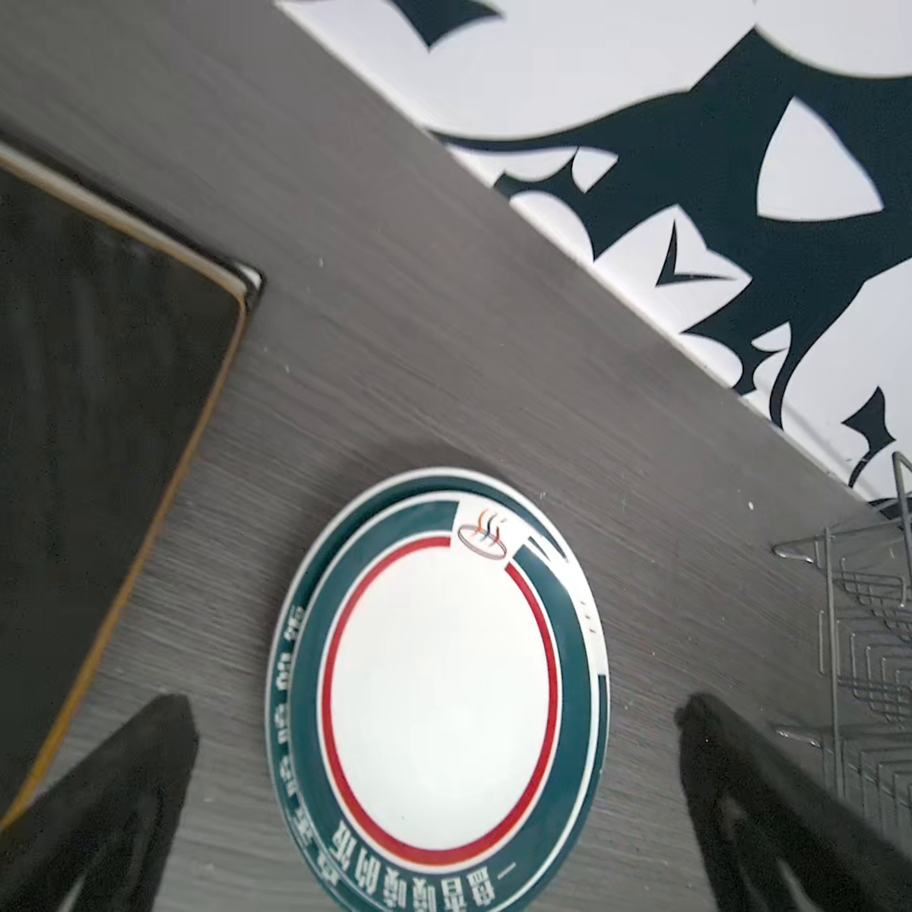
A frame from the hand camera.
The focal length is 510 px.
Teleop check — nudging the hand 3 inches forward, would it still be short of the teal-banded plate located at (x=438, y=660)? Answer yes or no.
Yes.
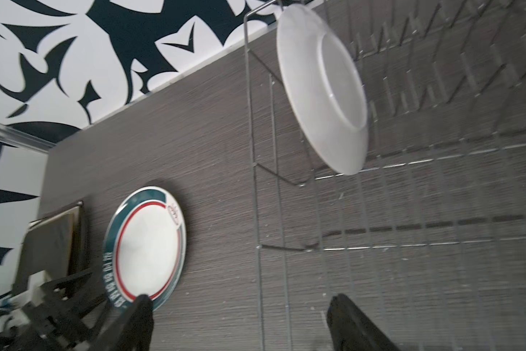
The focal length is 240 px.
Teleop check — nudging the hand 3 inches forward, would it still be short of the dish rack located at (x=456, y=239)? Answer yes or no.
Yes.
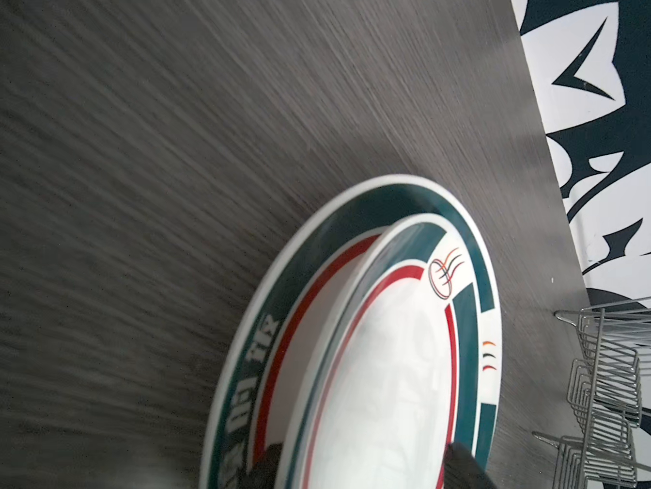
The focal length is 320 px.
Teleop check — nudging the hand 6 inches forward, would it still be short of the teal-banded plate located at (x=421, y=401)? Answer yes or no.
No.
